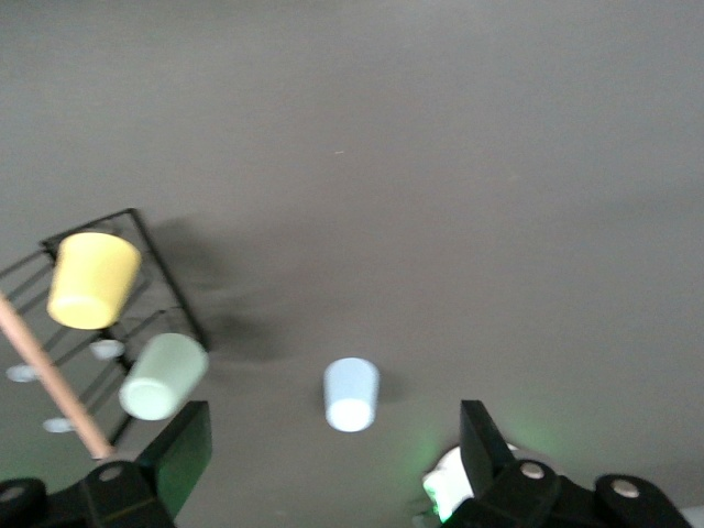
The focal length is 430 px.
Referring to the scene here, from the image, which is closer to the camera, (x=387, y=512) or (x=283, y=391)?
(x=283, y=391)

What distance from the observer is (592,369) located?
65.0 centimetres

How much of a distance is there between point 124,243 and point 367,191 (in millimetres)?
290

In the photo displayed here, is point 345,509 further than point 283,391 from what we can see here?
Yes

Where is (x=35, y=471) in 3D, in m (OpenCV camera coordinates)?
(-0.551, 0.355, 0.729)

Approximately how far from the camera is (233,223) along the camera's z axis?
21.78 inches

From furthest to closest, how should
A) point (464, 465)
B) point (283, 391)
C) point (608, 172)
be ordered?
point (283, 391), point (608, 172), point (464, 465)

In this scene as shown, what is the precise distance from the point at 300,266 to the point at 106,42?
0.340m

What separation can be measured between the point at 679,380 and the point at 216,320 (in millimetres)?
715

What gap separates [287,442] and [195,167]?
0.462 metres

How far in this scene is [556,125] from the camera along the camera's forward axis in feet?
1.659

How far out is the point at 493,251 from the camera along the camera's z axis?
1.871 ft

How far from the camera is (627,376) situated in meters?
0.656

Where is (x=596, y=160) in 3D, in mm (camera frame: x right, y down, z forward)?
(299, -131, 522)

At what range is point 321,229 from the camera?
0.557 meters

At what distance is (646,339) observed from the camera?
2.063 feet

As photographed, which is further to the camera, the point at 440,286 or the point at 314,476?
the point at 314,476

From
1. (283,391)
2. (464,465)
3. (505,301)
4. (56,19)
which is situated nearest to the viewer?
(464,465)

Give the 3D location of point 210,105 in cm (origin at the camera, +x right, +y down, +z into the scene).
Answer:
(-16.8, -18.8, 49.4)

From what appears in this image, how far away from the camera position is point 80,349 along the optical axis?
2.030 ft

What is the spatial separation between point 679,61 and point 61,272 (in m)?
0.714

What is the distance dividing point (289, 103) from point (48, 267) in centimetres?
39.9

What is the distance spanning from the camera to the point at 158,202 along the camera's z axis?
54.1 centimetres
